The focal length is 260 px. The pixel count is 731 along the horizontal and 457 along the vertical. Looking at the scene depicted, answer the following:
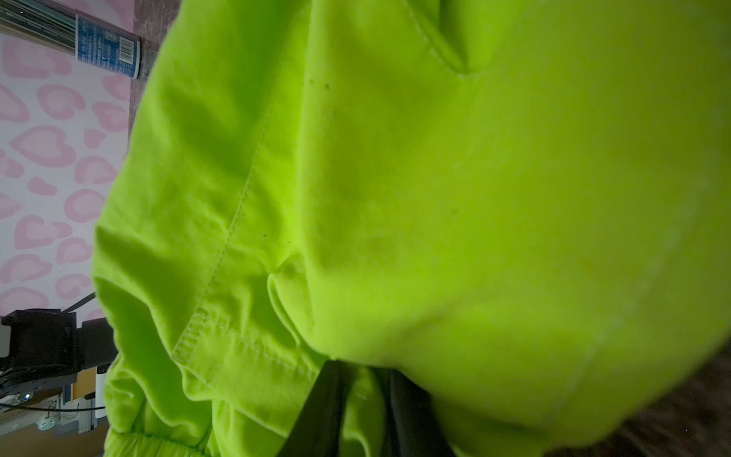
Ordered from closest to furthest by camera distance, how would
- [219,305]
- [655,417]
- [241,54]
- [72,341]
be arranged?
[655,417] < [241,54] < [219,305] < [72,341]

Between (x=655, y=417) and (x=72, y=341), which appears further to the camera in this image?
(x=72, y=341)

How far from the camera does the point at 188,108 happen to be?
0.296 ft

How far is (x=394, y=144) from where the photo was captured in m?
0.070

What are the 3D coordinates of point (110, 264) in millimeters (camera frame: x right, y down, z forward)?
(-104, 13, 105)

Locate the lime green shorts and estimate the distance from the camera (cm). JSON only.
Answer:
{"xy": [277, 178], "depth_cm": 9.8}

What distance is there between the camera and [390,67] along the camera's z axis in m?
0.067

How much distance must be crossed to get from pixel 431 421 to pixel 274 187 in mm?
86

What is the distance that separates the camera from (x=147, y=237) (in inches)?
4.16

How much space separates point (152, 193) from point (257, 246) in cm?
4.6

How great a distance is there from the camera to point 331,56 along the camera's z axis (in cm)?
6.9

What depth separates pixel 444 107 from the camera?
0.065 meters

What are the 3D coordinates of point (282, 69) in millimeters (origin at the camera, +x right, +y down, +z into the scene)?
(-27, -51, 87)

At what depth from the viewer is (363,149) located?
0.072 m

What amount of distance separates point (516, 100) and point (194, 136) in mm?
103

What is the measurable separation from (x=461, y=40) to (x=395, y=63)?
0.054 ft

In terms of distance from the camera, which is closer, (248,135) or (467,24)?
(467,24)

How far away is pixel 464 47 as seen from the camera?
6.3 cm
